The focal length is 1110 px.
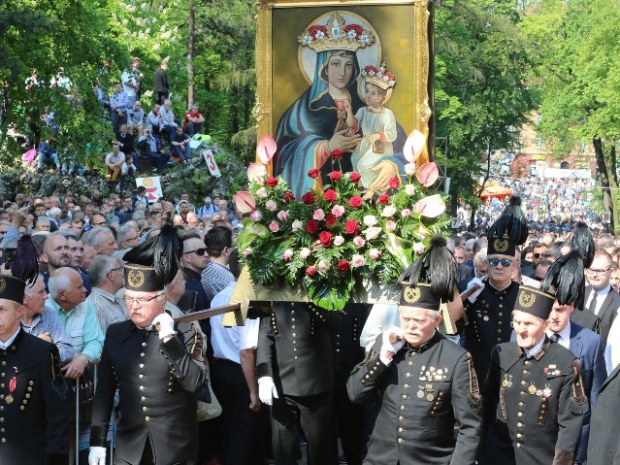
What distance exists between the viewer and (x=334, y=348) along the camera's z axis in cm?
927

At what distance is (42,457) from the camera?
6499 millimetres

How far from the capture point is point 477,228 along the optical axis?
1773 inches

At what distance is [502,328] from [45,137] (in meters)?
17.7

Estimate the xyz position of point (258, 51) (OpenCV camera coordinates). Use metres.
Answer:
(-0.43, -1.50, 9.28)

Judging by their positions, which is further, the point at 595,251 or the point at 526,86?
the point at 526,86

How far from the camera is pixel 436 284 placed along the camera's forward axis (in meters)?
6.08

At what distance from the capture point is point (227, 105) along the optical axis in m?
47.1

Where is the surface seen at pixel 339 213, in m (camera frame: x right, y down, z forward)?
(0.21, -0.14, 8.01)

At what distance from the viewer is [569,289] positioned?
6.64 metres

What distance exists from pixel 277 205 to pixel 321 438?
71.6 inches

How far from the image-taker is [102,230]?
10625 mm

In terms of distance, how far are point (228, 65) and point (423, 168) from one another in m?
35.6

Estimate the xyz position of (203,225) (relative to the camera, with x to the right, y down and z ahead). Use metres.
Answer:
(-1.66, -0.11, 17.27)

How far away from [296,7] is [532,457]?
14.5 feet

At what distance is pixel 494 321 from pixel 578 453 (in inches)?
46.7

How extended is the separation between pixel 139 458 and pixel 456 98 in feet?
118

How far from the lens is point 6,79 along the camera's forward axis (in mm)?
21889

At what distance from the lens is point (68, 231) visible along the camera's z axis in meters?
11.7

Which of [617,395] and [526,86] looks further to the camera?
[526,86]

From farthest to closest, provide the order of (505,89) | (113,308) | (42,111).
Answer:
1. (505,89)
2. (42,111)
3. (113,308)

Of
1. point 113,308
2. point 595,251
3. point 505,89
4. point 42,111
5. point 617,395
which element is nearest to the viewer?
point 617,395

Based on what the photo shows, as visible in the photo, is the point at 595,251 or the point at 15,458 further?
the point at 595,251
